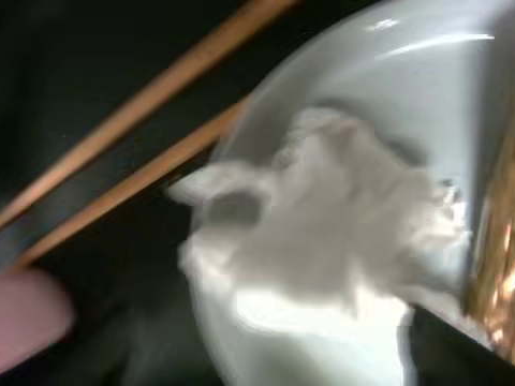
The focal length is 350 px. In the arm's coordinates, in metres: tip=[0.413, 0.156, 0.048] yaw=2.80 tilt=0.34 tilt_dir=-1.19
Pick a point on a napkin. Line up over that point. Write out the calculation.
Napkin: at (325, 226)
Going straight down, the gripper lands at: (295, 258)
Gap right in the picture: about 0.011 m
Gap up in the picture: about 0.014 m
Picture right, in the arm's axes = (cos(yaw), sin(yaw)) = (cos(2.80), sin(2.80)) = (-0.942, 0.335)
Picture up, in the arm's axes = (-sin(yaw), cos(yaw)) = (-0.335, -0.942)
Move = gap right * picture right + gap up * picture up = 0.011 * (-0.942, 0.335) + 0.014 * (-0.335, -0.942) = (-0.015, -0.010) m
New position = tip + move = (0.413, 0.156) + (-0.015, -0.010) = (0.398, 0.146) m
Distance to move = sqrt((-0.015)^2 + (-0.010)^2) = 0.018 m
Lined up to begin with (within 0.02 m)? 0.018 < 0.02, so yes
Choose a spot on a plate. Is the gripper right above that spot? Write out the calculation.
Plate: at (411, 64)
Going straight down, the gripper lands at: (295, 258)
Gap right in the picture: about 0.038 m
Gap up in the picture: about 0.072 m
Picture right, in the arm's axes = (cos(yaw), sin(yaw)) = (cos(2.80), sin(2.80)) = (-0.942, 0.335)
Picture up, in the arm's axes = (-sin(yaw), cos(yaw)) = (-0.335, -0.942)
Move = gap right * picture right + gap up * picture up = 0.038 * (-0.942, 0.335) + 0.072 * (-0.335, -0.942) = (-0.060, -0.055) m
New position = tip + move = (0.413, 0.156) + (-0.060, -0.055) = (0.353, 0.101) m
Distance to move = sqrt((-0.060)^2 + (-0.055)^2) = 0.081 m
Lined up (within 0.02 m)? 0.081 >= 0.02, so no
